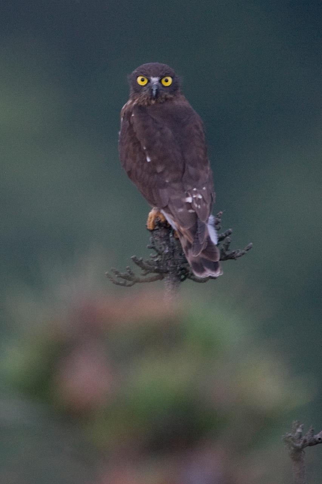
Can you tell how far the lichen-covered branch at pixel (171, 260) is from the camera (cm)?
About 131.0 centimetres from the camera.

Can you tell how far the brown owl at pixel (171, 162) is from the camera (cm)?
About 156.1 centimetres from the camera.

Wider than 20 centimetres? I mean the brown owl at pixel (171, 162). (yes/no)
No

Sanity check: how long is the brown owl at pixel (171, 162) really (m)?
It measures roughly 0.311 metres.

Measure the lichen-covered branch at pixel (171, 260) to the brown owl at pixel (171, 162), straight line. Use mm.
Straight line: 284 millimetres.

